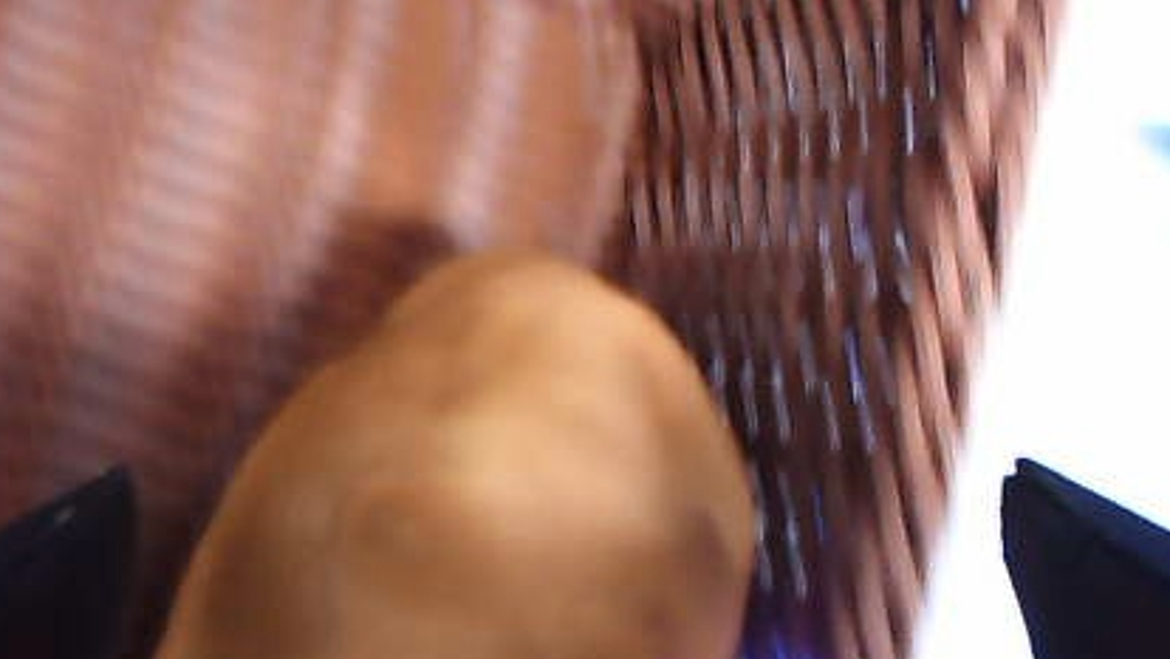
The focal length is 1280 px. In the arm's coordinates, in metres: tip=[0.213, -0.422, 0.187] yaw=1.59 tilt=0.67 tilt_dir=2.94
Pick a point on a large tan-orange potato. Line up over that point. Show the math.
Large tan-orange potato: at (453, 617)
Where the gripper would land: (547, 521)
Gap right in the image ≈ -0.010 m
Gap up in the image ≈ -0.011 m
Image right, in the arm's axes = (cos(yaw), sin(yaw)) = (cos(1.59), sin(1.59)) = (-0.019, 1.000)
Image up, in the arm's axes = (-sin(yaw), cos(yaw)) = (-1.000, -0.019)
Move = gap right × image right + gap up × image up = -0.010 × (-0.019, 1.000) + (-0.011) × (-1.000, -0.019) = (0.011, -0.010) m
Target = tip + move = (0.213, -0.422) + (0.011, -0.010) = (0.224, -0.432) m
Length of the move = √(0.011² + (-0.010)²) = 0.015 m
Lined up before the move (within 0.02 m)? 0.015 < 0.02, so yes
